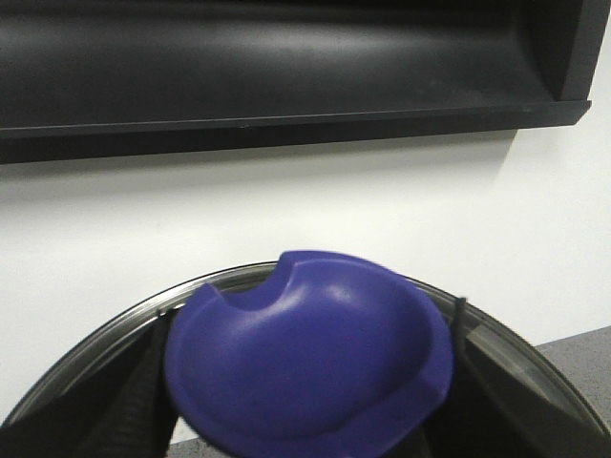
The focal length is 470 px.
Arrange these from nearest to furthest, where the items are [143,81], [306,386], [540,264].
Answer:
[306,386] → [143,81] → [540,264]

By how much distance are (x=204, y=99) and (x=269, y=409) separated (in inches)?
11.12

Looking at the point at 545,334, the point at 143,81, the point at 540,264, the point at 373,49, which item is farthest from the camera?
the point at 545,334

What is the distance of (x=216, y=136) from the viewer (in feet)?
1.069

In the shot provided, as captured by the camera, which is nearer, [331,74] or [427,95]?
[331,74]

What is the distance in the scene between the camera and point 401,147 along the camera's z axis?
1.511 feet

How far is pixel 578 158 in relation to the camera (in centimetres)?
54.2

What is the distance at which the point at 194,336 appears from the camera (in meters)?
0.091

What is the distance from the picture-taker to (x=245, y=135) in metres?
0.334

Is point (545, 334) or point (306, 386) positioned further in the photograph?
point (545, 334)

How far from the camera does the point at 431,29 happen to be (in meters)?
0.414

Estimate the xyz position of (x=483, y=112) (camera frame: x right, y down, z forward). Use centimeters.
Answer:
(15.0, -8.1, 40.0)

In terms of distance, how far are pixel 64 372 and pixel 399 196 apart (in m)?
0.377

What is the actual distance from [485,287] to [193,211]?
35.0 cm

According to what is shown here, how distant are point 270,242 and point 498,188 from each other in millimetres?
262

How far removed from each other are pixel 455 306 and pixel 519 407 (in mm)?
71

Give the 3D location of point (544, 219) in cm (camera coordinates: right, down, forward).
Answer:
(27.8, 1.4, 55.1)

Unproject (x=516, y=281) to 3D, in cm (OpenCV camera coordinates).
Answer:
(25.0, 8.7, 56.2)

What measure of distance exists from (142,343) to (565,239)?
595 millimetres

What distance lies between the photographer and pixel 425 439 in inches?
3.62

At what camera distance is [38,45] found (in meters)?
0.305

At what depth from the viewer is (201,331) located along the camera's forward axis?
0.092 meters

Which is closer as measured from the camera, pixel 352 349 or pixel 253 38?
pixel 352 349
